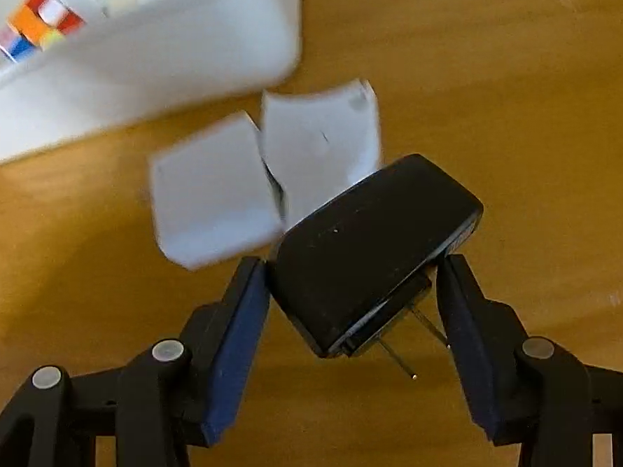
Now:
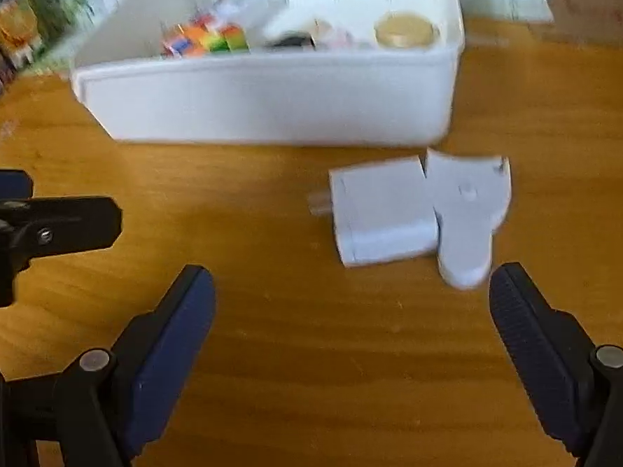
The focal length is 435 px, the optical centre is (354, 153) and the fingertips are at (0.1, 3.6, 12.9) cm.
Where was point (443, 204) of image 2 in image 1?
[284, 168]
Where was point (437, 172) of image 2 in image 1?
[278, 125]
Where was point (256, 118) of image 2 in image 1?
[101, 102]
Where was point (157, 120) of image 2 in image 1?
[17, 134]
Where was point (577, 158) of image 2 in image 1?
[481, 56]
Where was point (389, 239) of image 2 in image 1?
[222, 231]
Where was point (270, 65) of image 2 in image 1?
[84, 44]
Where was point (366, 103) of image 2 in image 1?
[189, 56]
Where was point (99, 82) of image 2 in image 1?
out of view
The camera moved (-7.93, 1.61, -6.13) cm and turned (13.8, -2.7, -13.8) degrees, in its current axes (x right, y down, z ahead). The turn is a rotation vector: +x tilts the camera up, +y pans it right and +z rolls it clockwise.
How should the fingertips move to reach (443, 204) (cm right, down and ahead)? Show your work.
In image 1: (284, 168)
Lens distortion: small
Without the rotation = (284, 168) rotated by (-13.8, 2.7, 13.8) degrees = (288, 259)
Disparity in x = 288 - 443 = -155 px
Pixels from centre = 288 - 354 = -66 px
Depth = (focal length * move right - pixels from centre * move ahead) / disparity = (435 * (-7.93) - (-66) * (-6.13)) / (-155) = (-3449.55 - 404.58) / (-155) = -3854.13 / (-155) = 24.9 cm
Right of the camera = (x - centre x) * depth / focal length = (443 - 354) * 24.9 / 435 = 5.1 cm
Down from the camera = (y - centre y) * depth / focal length = (204 - 153) * 24.9 / 435 = 2.9 cm
Offset = (right, down, depth) - fingertips = (5.1, 2.9, 24.9) - (0.1, 3.6, 12.9) = (5.0, -0.7, 12.0) cm
Would closing now pinch that exact spot? no
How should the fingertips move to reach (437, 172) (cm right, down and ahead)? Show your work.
In image 1: (278, 125)
Lens distortion: small
Without the rotation = (278, 125) rotated by (-13.8, 2.7, 13.8) degrees = (295, 214)
Disparity in x = 295 - 437 = -142 px
Pixels from centre = 295 - 354 = -59 px
Depth = (focal length * move right - pixels from centre * move ahead) / disparity = (435 * (-7.93) - (-59) * (-6.13)) / (-142) = (-3449.55 - 361.67) / (-142) = -3811.22 / (-142) = 26.8 cm
Right of the camera = (x - centre x) * depth / focal length = (437 - 354) * 26.8 / 435 = 5.1 cm
Down from the camera = (y - centre y) * depth / focal length = (172 - 153) * 26.8 / 435 = 1.2 cm
Offset = (right, down, depth) - fingertips = (5.1, 1.2, 26.8) - (0.1, 3.6, 12.9) = (5.0, -2.4, 13.9) cm
Would closing now pinch that exact spot? no
